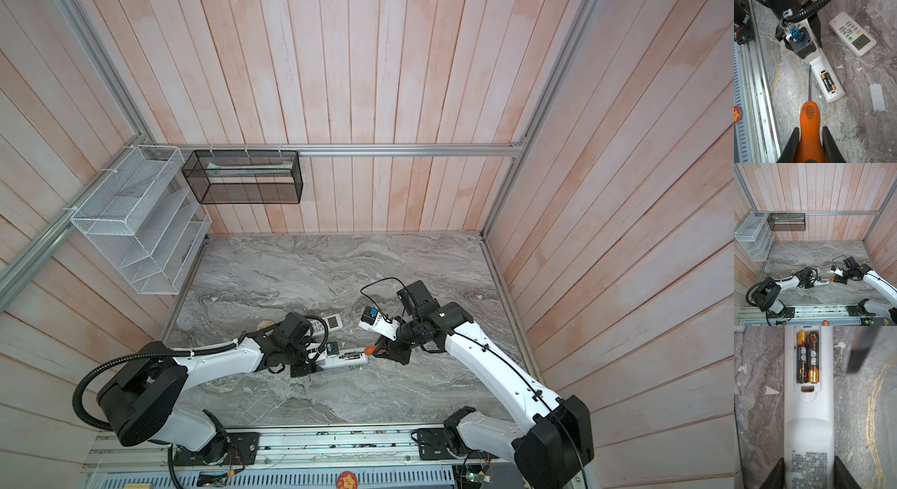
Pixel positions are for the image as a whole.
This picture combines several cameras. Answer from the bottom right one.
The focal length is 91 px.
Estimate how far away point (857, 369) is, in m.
0.097
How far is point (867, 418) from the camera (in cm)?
9.4
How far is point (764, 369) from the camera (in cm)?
11.4
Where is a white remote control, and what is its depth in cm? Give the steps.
Position in the image: (808, 413)
Edge pixels: (784, 407), (833, 407)
Size in pixels = 833 - 784 = 49 px
True size ≈ 4.6 cm
Distance from the camera = focal length * true size / size in pixels = 91 * 4.6 / 49 = 8.5 cm
